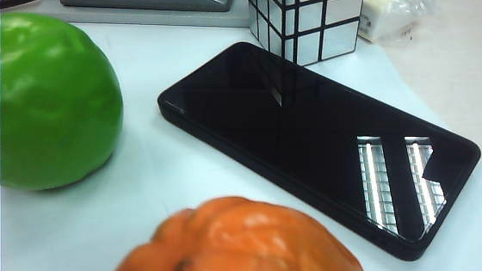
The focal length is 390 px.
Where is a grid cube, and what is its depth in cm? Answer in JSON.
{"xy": [303, 10], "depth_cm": 23.5}
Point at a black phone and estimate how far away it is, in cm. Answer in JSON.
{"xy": [387, 172], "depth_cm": 19.1}
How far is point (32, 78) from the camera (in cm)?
15.2
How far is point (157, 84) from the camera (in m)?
0.26
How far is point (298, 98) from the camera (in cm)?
22.6
